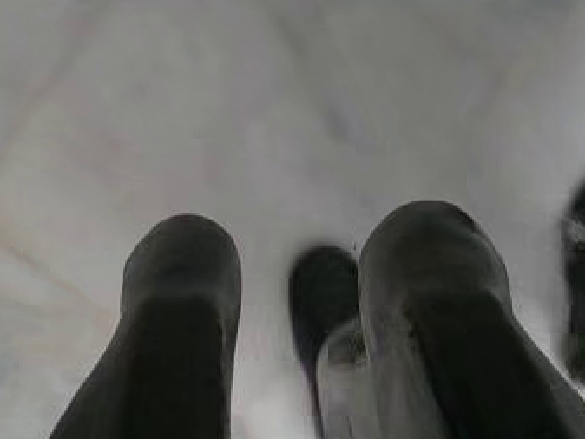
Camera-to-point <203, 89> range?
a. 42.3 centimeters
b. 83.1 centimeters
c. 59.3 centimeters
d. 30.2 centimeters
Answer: c
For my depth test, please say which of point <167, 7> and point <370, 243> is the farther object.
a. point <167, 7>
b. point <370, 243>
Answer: a
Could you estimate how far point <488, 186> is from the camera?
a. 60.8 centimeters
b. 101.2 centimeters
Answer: a
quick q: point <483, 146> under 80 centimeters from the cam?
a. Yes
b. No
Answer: a
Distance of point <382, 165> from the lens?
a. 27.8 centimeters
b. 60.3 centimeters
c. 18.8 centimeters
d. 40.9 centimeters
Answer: b
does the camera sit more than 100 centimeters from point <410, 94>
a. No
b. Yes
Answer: a
